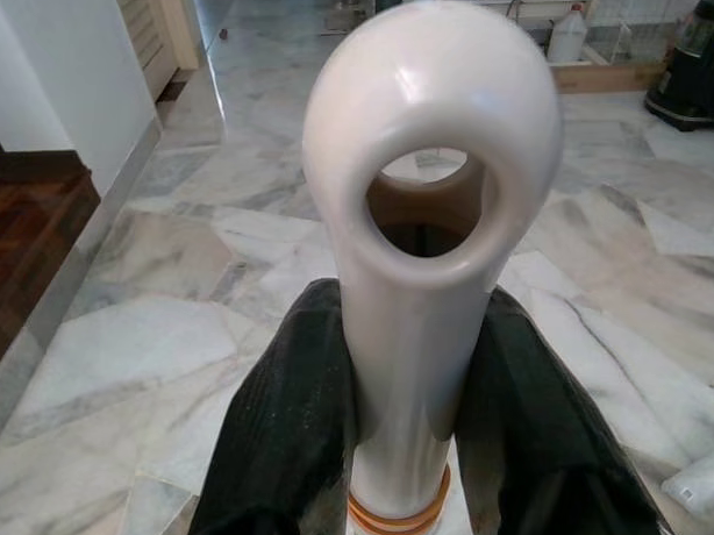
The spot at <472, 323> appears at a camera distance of 6.5 cm.
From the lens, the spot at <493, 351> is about 7.0 cm away.
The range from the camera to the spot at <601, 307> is 106.0 cm.
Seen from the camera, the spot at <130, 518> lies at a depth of 78.4 cm.
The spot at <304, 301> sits 7.7 cm from the camera.
